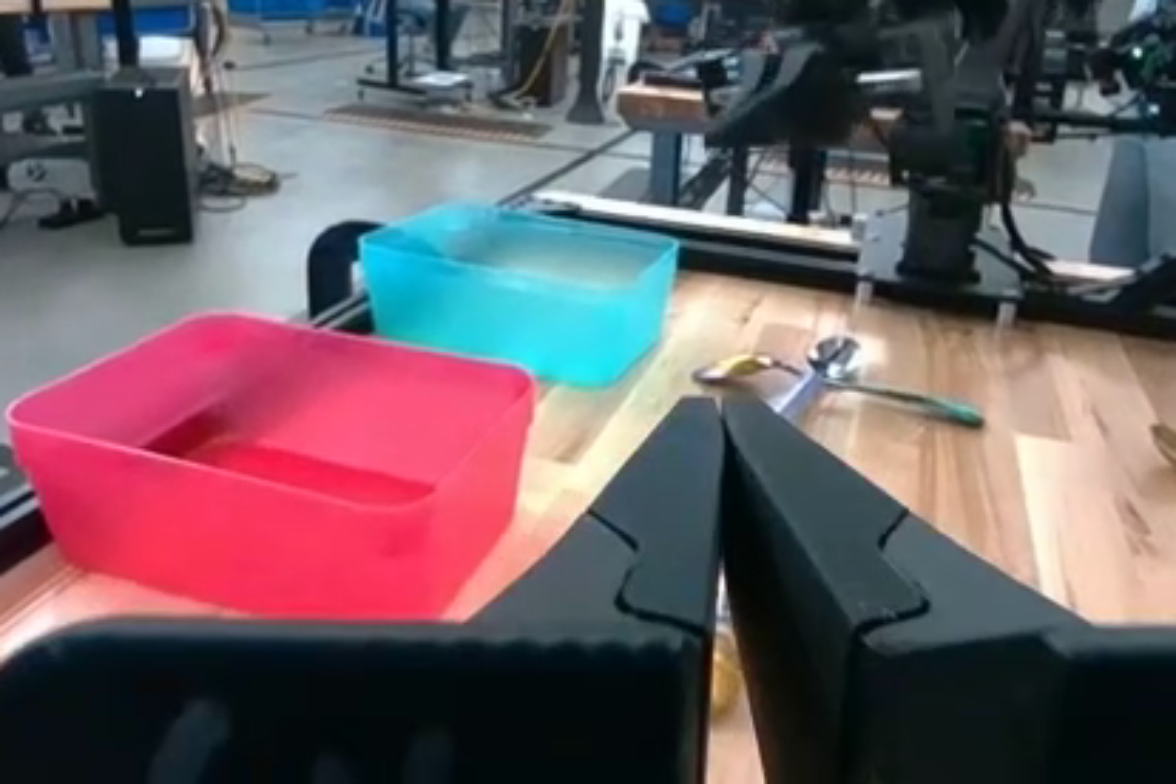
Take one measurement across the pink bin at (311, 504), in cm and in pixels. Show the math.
True span ≈ 20.2 cm
Opposite edges: (10, 421), (513, 513)
Span in the image = √((513 − 10)² + (513 − 421)²) = 511 px
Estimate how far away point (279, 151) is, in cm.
455.8
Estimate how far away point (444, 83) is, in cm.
513.9
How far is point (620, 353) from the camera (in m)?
0.560
